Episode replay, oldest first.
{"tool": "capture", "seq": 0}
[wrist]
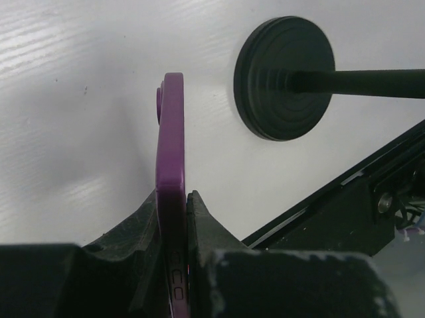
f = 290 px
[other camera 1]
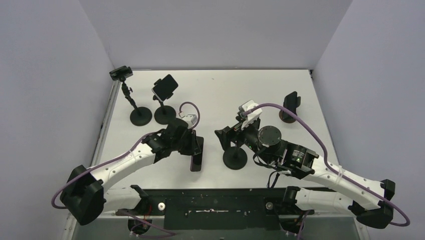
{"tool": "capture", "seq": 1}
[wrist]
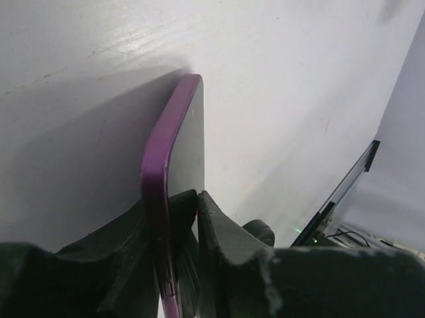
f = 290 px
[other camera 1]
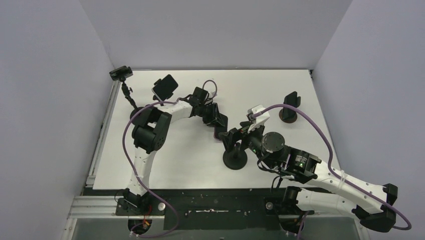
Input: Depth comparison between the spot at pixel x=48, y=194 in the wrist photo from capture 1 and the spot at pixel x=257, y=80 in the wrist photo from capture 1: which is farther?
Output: the spot at pixel x=257, y=80 in the wrist photo from capture 1
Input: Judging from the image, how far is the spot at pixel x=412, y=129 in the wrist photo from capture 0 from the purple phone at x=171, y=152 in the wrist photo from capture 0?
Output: ~44.5 cm
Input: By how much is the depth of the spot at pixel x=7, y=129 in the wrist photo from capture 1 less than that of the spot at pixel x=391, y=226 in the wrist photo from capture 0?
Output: 36.7 cm
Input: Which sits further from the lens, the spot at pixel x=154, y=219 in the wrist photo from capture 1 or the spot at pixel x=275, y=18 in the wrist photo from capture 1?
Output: the spot at pixel x=275, y=18 in the wrist photo from capture 1
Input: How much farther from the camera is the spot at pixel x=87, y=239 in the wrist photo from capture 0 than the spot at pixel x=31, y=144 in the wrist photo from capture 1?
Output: 12.9 cm
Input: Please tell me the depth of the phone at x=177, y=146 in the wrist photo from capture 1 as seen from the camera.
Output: ~9.0 cm
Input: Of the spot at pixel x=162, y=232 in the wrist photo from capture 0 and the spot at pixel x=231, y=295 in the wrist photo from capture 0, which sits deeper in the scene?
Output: the spot at pixel x=162, y=232 in the wrist photo from capture 0
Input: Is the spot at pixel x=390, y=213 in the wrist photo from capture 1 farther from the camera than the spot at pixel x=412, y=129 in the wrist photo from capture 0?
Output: yep
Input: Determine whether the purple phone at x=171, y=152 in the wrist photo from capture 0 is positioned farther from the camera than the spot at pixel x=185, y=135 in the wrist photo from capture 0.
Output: nope
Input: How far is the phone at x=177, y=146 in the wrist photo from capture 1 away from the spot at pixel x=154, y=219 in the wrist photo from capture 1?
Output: ~2.4 cm
